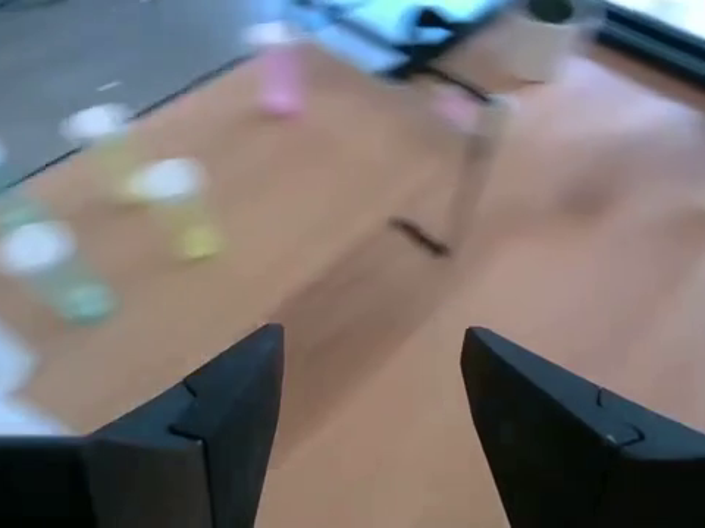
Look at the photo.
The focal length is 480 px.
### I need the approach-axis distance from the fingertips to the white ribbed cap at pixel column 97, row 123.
176 millimetres

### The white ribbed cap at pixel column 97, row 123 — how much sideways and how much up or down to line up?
left 140 millimetres, then up 42 millimetres

